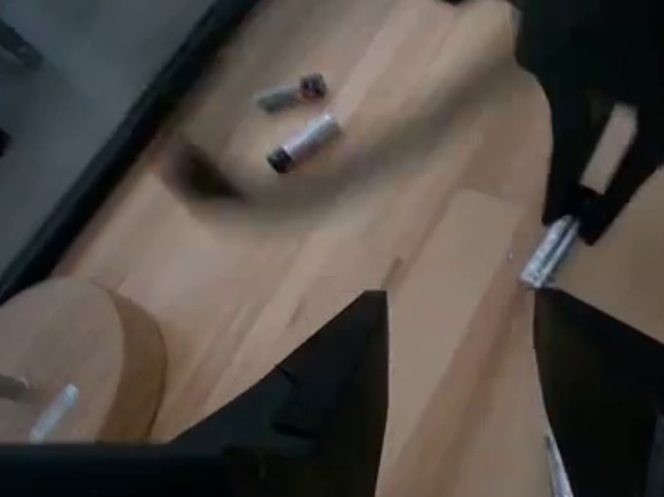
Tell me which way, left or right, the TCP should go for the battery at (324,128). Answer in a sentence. The lateral correction needed for the battery at (324,128) is to the left.
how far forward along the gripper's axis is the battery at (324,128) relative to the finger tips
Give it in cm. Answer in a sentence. Along where the gripper points, the separation between its tips and the battery at (324,128) is 27.4 cm.
